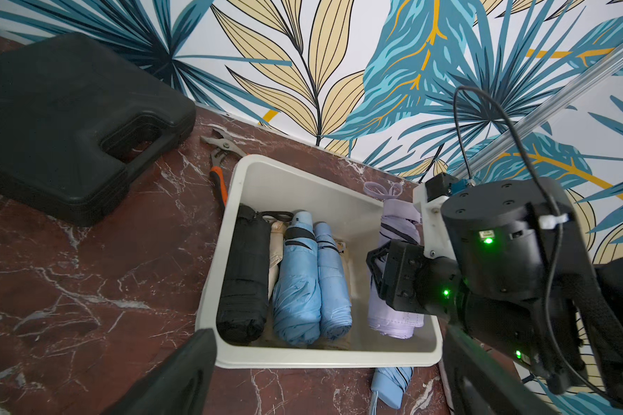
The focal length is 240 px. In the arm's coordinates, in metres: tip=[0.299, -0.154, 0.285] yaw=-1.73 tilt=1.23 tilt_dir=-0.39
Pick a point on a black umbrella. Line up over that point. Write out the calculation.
Black umbrella: at (244, 271)
Spot straight below the gripper: (232, 373)
Offset right in the picture ≈ -0.001 m
Offset up in the picture ≈ 0.089 m
Picture right, in the arm's axes = (cos(yaw), sin(yaw)) = (cos(-1.73), sin(-1.73)) = (-0.159, -0.987)
Picture up, in the arm's axes = (-sin(yaw), cos(yaw)) = (0.987, -0.159)
Move = offset right * picture right + offset up * picture up = -0.001 * (-0.159, -0.987) + 0.089 * (0.987, -0.159) = (0.088, -0.013) m
Target = tip + move = (0.299, -0.154) + (0.088, -0.013) = (0.387, -0.167) m
Length of the move = sqrt(0.088^2 + (-0.013)^2) = 0.089 m
Lined up before moving (within 0.02 m)? 0.089 >= 0.02, so no
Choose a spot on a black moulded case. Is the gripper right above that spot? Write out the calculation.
Black moulded case: at (74, 129)
Spot straight below the gripper: (232, 373)
Offset right in the picture ≈ -0.221 m
Offset up in the picture ≈ 0.221 m
Picture right, in the arm's axes = (cos(yaw), sin(yaw)) = (cos(-1.73), sin(-1.73)) = (-0.159, -0.987)
Picture up, in the arm's axes = (-sin(yaw), cos(yaw)) = (0.987, -0.159)
Move = offset right * picture right + offset up * picture up = -0.221 * (-0.159, -0.987) + 0.221 * (0.987, -0.159) = (0.253, 0.183) m
Target = tip + move = (0.299, -0.154) + (0.253, 0.183) = (0.552, 0.029) m
Length of the move = sqrt(0.253^2 + 0.183^2) = 0.312 m
Lined up (within 0.02 m)? 0.312 >= 0.02, so no
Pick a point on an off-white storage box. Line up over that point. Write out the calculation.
Off-white storage box: at (319, 358)
Spot straight below the gripper: (232, 373)
Offset right in the picture ≈ 0.073 m
Offset up in the picture ≈ 0.014 m
Picture right, in the arm's axes = (cos(yaw), sin(yaw)) = (cos(-1.73), sin(-1.73)) = (-0.159, -0.987)
Picture up, in the arm's axes = (-sin(yaw), cos(yaw)) = (0.987, -0.159)
Move = offset right * picture right + offset up * picture up = 0.073 * (-0.159, -0.987) + 0.014 * (0.987, -0.159) = (0.002, -0.074) m
Target = tip + move = (0.299, -0.154) + (0.002, -0.074) = (0.301, -0.228) m
Length of the move = sqrt(0.002^2 + (-0.074)^2) = 0.074 m
Lined up before moving (within 0.02 m)? 0.074 >= 0.02, so no
